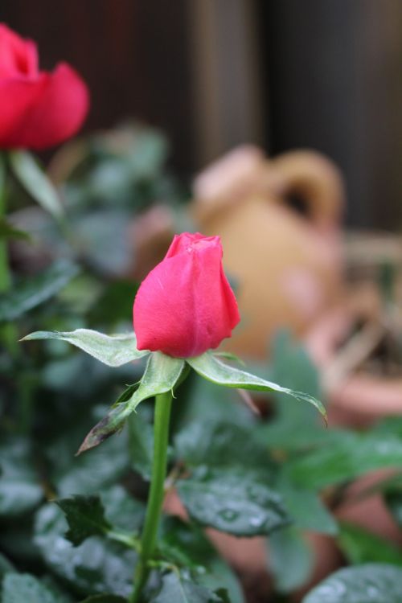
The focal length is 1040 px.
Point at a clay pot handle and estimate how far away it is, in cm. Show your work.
Location: (310, 184)
Endpoints: (278, 155), (341, 214)
Size in pixels = sqrt((341 - 278)**2 + (214 - 155)**2) = 86 px
True size ~ 6.8 cm
Distance from the camera = focal length * true size / size in pixels = 1040 * 6.8 / 86 = 82.2 cm
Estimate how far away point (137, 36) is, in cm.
97.4
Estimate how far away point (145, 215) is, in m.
0.765
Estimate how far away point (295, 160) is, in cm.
82.1
